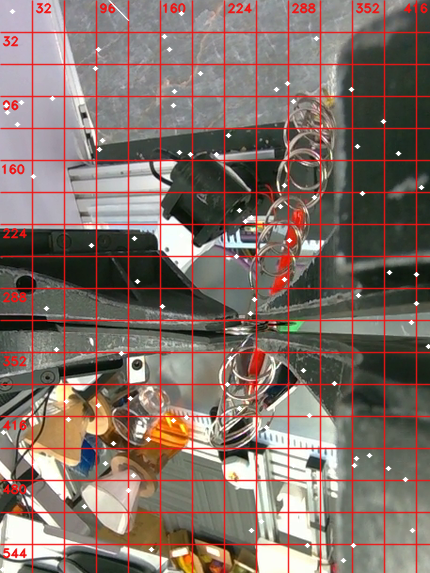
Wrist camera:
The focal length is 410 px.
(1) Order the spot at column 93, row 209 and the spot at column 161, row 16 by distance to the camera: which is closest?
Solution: It looks like the spot at column 161, row 16 is nearer.
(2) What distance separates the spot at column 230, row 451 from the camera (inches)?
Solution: That's 30.2 inches.
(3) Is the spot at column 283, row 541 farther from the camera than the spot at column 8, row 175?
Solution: Yes.
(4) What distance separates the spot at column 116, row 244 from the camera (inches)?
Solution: 7.5 inches from the camera.
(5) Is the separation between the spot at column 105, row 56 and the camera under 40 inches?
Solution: Yes.
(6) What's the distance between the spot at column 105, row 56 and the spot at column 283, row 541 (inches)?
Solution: About 36.4 inches apart.
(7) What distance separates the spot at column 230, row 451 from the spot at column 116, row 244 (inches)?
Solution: Just about 26.6 inches.
